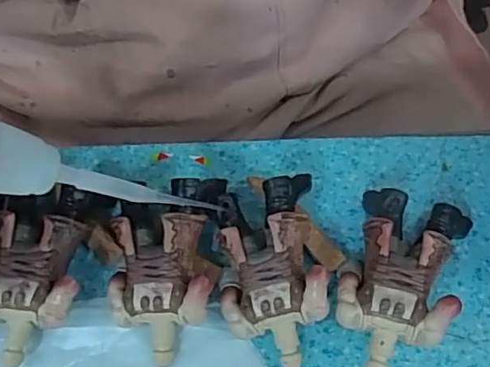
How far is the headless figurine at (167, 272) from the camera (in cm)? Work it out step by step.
Edge pixels: (176, 178), (161, 366)
Physical size ≈ 6.2 cm
Size in pixels = √((176 - 161)² + (366 - 178)²) = 189 px
Focal length ≈ 570 px
Depth = focal length · physical size / size in pixels = 570 · 6.2 / 189 = 18.7 cm
